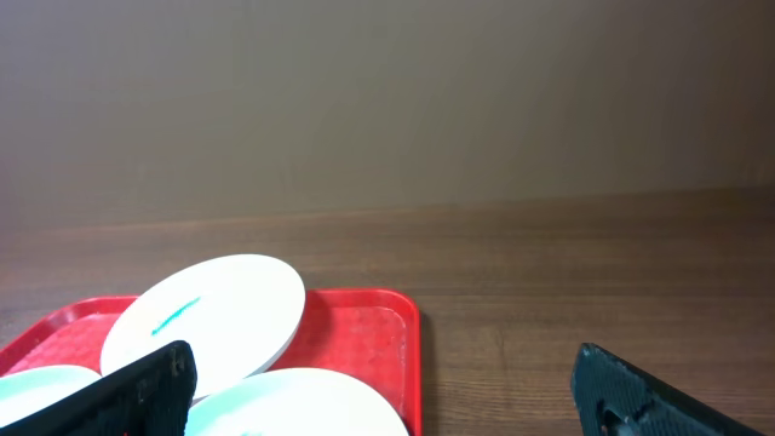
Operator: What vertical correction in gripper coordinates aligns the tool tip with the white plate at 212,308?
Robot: 0.188 m down
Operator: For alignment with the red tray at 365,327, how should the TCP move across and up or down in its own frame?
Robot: 0.020 m left; 0.184 m down
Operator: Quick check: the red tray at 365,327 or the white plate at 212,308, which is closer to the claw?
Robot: Nearer: the red tray
